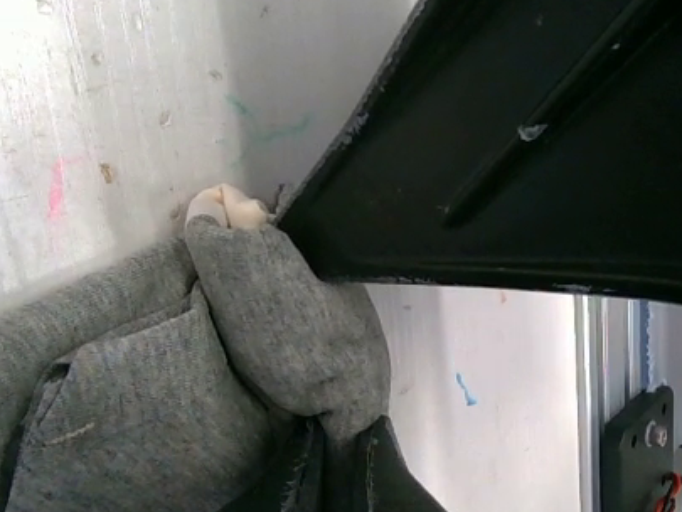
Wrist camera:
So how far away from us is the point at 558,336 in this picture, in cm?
around 25.6 centimetres
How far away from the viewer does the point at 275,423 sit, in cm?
around 13.2 centimetres
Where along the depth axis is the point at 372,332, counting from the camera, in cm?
around 13.3 centimetres
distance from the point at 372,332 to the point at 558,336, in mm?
around 148 millimetres
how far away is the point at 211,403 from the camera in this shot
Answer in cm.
around 12.1 centimetres
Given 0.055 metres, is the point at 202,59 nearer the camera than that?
no
